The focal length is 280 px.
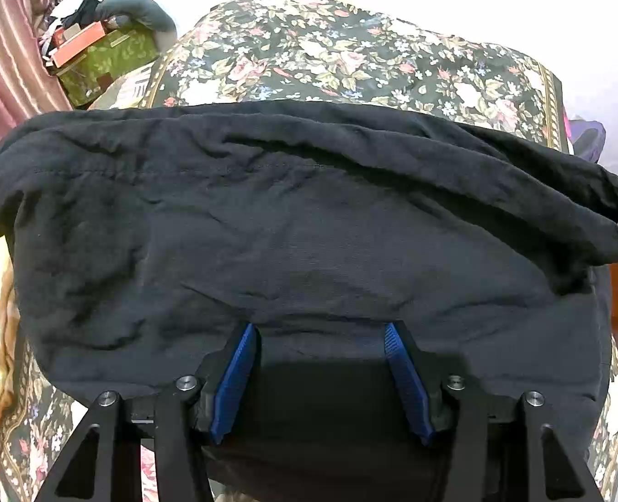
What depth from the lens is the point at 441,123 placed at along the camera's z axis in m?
0.133

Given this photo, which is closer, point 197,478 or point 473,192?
point 197,478

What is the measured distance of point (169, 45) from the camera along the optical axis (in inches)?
44.14

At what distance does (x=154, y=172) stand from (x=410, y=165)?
0.155 metres

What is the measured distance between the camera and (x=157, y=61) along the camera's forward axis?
1.171ft

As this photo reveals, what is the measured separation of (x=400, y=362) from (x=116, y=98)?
3.421 ft

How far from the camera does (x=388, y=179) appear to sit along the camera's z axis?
134 millimetres

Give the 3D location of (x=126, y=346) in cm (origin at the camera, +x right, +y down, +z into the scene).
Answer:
(-11.4, 5.8, 14.1)

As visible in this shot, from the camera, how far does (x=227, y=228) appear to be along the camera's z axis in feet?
0.472

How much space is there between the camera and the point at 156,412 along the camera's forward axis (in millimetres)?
58

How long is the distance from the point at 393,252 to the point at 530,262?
8.0 cm

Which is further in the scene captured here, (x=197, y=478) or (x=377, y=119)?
(x=377, y=119)

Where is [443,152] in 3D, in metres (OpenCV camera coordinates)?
(0.065, -0.049, 0.120)

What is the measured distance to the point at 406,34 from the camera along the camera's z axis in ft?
1.149

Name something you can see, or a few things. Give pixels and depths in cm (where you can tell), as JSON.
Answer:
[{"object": "leaf-printed green box", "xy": [102, 62]}, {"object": "floral bedspread", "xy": [349, 52], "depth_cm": 36.0}, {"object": "black garment", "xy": [307, 240], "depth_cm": 13.4}]

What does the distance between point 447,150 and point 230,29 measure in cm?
44.2

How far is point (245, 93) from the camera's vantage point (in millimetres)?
313

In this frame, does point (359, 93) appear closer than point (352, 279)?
No
